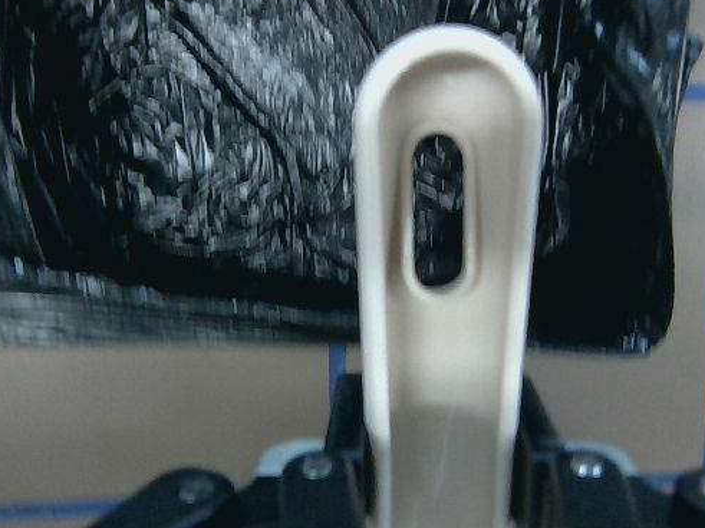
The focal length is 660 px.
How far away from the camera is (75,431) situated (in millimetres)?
380

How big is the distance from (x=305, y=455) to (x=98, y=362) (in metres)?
0.30

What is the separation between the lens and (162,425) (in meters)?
0.38

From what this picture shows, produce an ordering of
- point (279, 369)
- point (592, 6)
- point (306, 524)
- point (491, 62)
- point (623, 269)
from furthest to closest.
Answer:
1. point (279, 369)
2. point (623, 269)
3. point (592, 6)
4. point (491, 62)
5. point (306, 524)

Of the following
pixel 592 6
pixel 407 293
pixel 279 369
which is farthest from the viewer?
pixel 279 369

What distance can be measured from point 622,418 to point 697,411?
0.05 metres

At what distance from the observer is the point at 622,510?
0.09 metres

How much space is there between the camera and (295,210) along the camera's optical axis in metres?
0.35

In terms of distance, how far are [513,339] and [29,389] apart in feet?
1.07

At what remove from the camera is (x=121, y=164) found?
1.118ft

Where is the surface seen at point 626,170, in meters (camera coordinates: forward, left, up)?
(0.321, -0.135, 0.046)

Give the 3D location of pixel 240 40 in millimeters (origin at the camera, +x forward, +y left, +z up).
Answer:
(342, 57, 114)

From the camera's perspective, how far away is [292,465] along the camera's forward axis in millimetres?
110

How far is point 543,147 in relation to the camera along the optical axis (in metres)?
0.33

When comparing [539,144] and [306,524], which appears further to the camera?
[539,144]

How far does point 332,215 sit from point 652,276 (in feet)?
0.55

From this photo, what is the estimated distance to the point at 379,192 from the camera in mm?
125

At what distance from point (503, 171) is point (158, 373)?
11.64 inches

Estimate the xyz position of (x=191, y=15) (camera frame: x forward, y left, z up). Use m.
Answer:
(0.339, 0.081, 0.126)

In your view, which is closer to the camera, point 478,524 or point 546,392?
point 478,524

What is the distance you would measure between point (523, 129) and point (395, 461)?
8.3cm

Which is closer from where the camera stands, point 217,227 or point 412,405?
point 412,405

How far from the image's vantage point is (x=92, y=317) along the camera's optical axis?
1.108 ft
